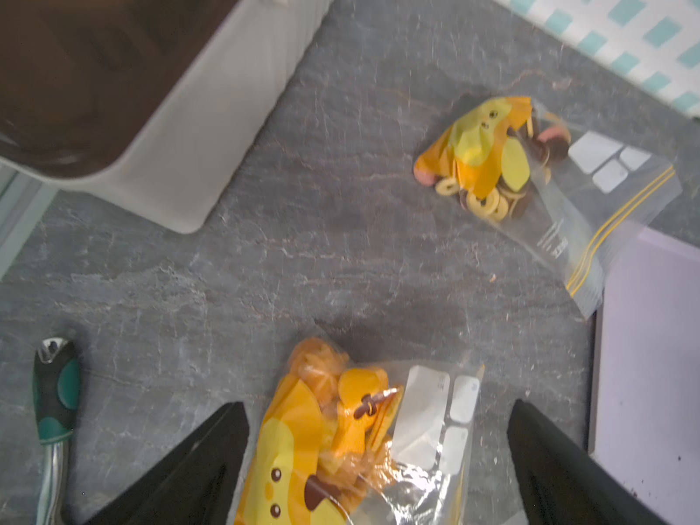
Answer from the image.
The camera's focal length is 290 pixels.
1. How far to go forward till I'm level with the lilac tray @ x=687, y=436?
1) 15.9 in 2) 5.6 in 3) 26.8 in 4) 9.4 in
2
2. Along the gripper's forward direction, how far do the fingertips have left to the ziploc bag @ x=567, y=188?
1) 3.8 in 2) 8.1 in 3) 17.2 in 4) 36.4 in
2
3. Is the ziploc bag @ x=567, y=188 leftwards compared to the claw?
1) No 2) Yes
1
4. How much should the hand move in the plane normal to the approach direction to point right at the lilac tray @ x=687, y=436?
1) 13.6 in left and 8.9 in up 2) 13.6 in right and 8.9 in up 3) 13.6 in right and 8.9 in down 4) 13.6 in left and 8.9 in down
3
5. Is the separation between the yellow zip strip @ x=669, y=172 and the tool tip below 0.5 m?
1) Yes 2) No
1
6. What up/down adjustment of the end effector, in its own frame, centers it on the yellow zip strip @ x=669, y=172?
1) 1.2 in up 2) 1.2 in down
1
